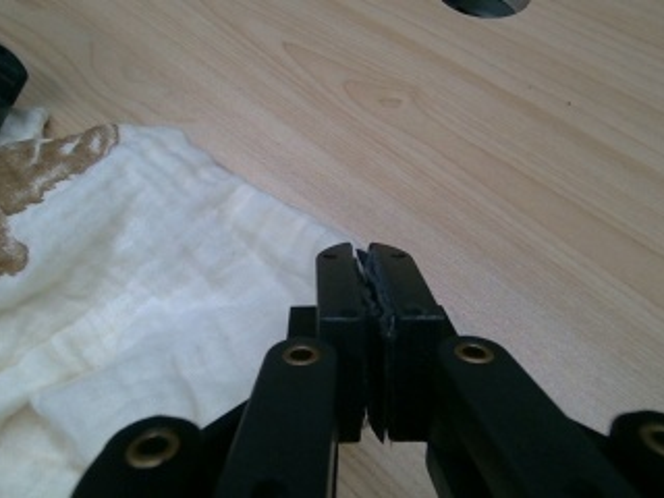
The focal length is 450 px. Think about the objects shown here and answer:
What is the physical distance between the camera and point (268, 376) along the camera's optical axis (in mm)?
65

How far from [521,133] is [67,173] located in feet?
0.60

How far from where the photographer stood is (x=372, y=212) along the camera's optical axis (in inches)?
6.70

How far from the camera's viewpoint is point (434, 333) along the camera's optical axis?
75mm

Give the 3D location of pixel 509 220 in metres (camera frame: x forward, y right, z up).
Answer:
(0.170, 0.067, 0.011)

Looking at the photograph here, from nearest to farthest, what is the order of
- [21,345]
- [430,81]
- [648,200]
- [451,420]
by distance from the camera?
[451,420] → [21,345] → [648,200] → [430,81]

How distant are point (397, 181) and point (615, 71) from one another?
125 millimetres

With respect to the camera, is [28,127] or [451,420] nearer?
[451,420]

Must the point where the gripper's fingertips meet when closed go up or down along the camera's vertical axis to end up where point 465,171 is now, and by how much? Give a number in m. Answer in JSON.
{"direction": "up", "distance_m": 0.040}

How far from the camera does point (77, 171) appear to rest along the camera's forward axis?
0.17 m

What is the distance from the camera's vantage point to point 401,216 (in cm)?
17.0

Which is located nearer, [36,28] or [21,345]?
[21,345]

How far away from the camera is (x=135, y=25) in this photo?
219 mm

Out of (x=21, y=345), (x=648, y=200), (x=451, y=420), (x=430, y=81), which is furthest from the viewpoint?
(x=430, y=81)

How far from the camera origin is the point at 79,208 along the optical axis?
15.7cm

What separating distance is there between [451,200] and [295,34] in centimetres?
11.6

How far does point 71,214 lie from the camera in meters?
0.15

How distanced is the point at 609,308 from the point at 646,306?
0.01m

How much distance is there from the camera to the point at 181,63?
20.7 cm

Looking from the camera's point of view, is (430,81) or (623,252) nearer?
(623,252)

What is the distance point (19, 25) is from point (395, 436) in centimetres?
26.0

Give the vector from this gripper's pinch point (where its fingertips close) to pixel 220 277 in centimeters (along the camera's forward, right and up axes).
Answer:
(2.9, -4.2, 0.0)

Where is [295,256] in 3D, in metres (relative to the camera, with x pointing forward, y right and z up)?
(0.150, -0.012, -0.002)

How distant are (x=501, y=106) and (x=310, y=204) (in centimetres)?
9.8

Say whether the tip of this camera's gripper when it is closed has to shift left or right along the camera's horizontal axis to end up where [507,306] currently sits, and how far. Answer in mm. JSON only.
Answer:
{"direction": "right", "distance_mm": 53}

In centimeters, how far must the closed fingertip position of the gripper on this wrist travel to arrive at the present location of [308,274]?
3.6

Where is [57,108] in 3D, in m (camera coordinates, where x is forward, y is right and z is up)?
(0.192, -0.120, 0.061)
